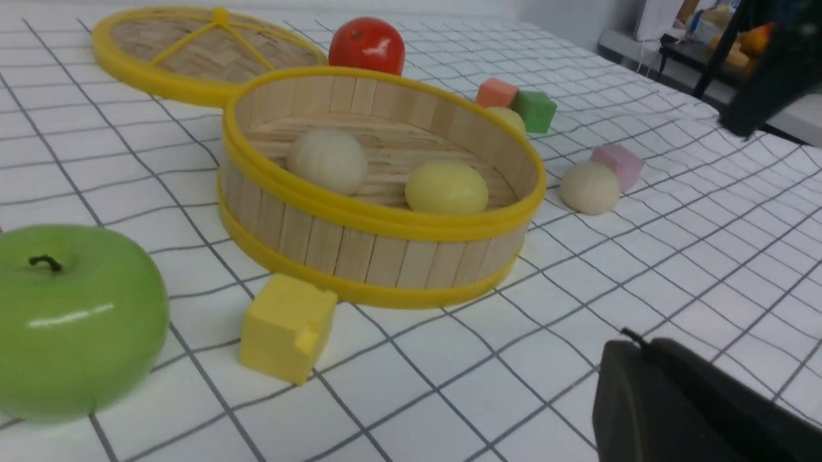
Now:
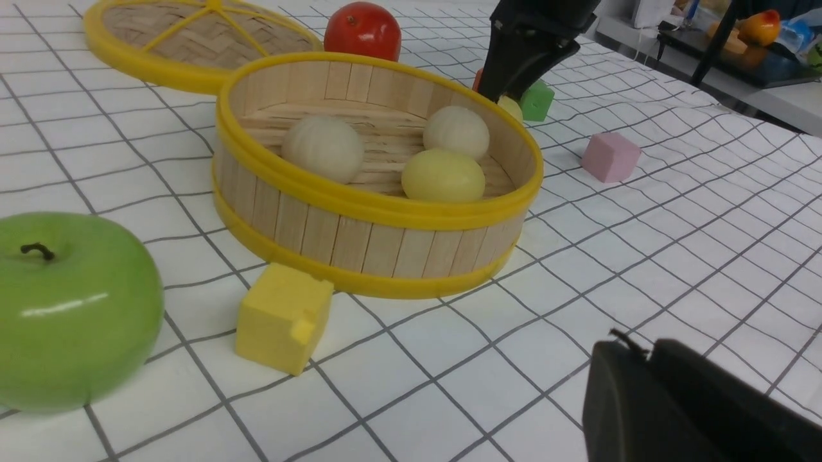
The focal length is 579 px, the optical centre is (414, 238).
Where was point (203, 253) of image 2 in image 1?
[208, 264]
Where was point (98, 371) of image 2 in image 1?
[104, 381]
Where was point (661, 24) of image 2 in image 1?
[663, 37]
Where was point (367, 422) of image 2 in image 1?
[370, 432]
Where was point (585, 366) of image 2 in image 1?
[590, 374]
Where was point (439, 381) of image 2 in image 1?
[442, 391]
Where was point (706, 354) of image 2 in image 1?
[711, 362]
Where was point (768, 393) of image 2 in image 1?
[772, 401]
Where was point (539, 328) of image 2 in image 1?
[542, 338]
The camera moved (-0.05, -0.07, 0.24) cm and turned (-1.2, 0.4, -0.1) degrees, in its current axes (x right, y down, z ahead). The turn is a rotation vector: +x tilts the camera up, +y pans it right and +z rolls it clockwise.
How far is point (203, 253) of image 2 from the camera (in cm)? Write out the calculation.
In image 1: (208, 264)
Lens distortion: small
Corrected for the turn = (208, 264) rotated by (1.2, -0.4, 0.1) degrees = (204, 252)
Parallax in x = 204 − 203 = 1 px, too small to triangulate
Estimated depth ≈ 33.3 cm
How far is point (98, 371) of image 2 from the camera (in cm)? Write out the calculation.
In image 1: (104, 381)
Lens distortion: small
Corrected for the turn = (104, 381) rotated by (1.2, -0.4, 0.1) degrees = (100, 368)
Parallax in y = 368 − 371 = -3 px, too small to triangulate
Estimated depth ≈ 21.8 cm
